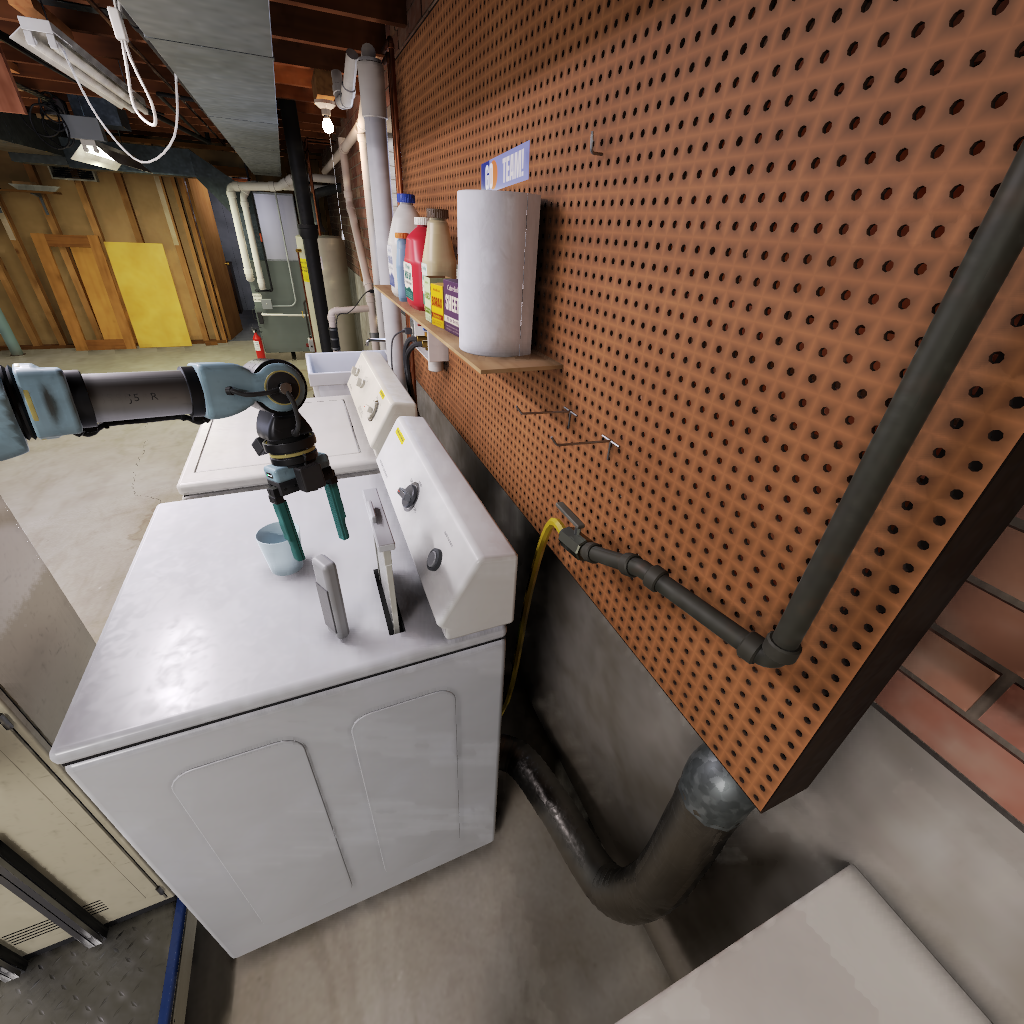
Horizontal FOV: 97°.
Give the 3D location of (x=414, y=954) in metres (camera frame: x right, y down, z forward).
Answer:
(-0.246, 1.119, 1.143)

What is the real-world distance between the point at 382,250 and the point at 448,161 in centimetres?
81.1

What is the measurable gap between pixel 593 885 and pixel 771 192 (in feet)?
4.530

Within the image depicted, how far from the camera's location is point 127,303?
5.639m

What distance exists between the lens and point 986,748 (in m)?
0.460

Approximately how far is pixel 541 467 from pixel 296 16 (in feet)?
7.786

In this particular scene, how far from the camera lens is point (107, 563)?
2330 millimetres

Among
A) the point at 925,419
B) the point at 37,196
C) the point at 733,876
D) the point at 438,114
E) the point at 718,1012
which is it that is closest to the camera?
the point at 925,419

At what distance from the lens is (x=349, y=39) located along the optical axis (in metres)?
2.009

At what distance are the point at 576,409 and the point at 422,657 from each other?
549 mm

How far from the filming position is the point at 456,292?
1024mm

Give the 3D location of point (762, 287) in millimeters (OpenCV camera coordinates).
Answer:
(270, -242, 488)

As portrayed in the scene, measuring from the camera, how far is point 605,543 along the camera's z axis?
0.870 metres

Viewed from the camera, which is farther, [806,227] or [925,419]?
[806,227]

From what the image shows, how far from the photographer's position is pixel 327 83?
2358mm

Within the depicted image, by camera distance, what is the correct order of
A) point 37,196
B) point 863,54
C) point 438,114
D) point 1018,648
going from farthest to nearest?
point 37,196
point 438,114
point 1018,648
point 863,54

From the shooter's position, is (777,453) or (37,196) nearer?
(777,453)

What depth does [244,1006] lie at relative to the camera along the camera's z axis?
1.055m

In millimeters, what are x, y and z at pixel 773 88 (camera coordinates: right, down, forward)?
(256, -414, 442)

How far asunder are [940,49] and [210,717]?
1.079 meters

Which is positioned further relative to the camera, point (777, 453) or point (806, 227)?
point (777, 453)

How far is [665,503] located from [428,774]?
2.614 ft

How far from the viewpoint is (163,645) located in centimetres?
78.9
